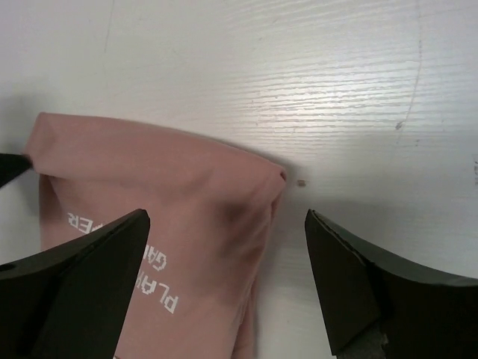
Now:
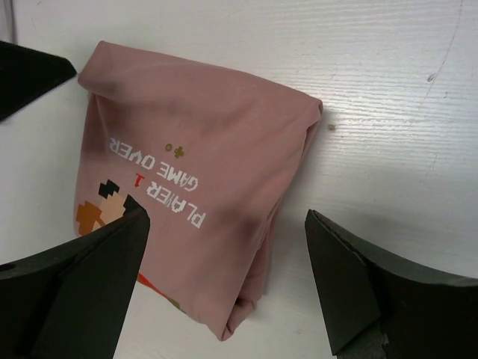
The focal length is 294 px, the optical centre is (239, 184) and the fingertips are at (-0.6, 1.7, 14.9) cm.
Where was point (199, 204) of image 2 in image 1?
[171, 285]
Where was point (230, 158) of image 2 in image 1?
[196, 232]
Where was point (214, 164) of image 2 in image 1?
[180, 238]
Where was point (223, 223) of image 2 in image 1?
[198, 306]
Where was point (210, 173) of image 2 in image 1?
[177, 249]
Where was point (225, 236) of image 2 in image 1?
[201, 321]
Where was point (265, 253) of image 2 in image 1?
[249, 324]
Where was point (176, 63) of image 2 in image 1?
[124, 131]
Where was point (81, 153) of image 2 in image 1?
[41, 228]
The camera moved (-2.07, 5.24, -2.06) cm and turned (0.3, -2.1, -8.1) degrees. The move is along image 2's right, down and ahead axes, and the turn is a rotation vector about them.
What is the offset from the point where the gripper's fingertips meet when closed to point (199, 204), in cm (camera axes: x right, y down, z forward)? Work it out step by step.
Same point in image 1: (171, 285)
Lens distortion: small
Without the rotation = (171, 285) rotated by (-0.3, 2.1, 8.1) degrees = (169, 276)
Disparity in y = 276 - 204 = 72 px
Pixels from centre = 276 - 184 = 92 px
Depth = (focal length * move down - pixels from centre * move ahead) / disparity = (294 * 5.24 - 92 * (-2.06)) / 72 = (1540.56 - (-189.52)) / 72 = 1730.08 / 72 = 24.0 cm
Right of the camera = (x - centre x) * depth / focal length = (199 - 239) * 24.0 / 294 = -3.3 cm
Down from the camera = (y - centre y) * depth / focal length = (204 - 184) * 24.0 / 294 = 1.6 cm
Offset = (right, down, depth) - fingertips = (-3.3, 1.6, 24.0) - (-0.6, 1.7, 14.9) = (-2.7, -0.1, 9.1) cm
Between the fingers? no
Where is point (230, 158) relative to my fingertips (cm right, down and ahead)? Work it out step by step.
Same point in image 1: (196, 232)
Lens distortion: small
Without the rotation = (196, 232) rotated by (-0.3, 2.1, 8.1) degrees = (200, 228)
Disparity in y = 228 - 158 = 70 px
Pixels from centre = 228 - 184 = 44 px
Depth = (focal length * move down - pixels from centre * move ahead) / disparity = (294 * 5.24 - 44 * (-2.06)) / 70 = (1540.56 - (-90.64)) / 70 = 1631.2 / 70 = 23.3 cm
Right of the camera = (x - centre x) * depth / focal length = (230 - 239) * 23.3 / 294 = -0.7 cm
Down from the camera = (y - centre y) * depth / focal length = (158 - 184) * 23.3 / 294 = -2.1 cm
Offset = (right, down, depth) - fingertips = (-0.7, -2.1, 23.3) - (-0.6, 1.7, 14.9) = (-0.1, -3.8, 8.4) cm
Between the fingers? no
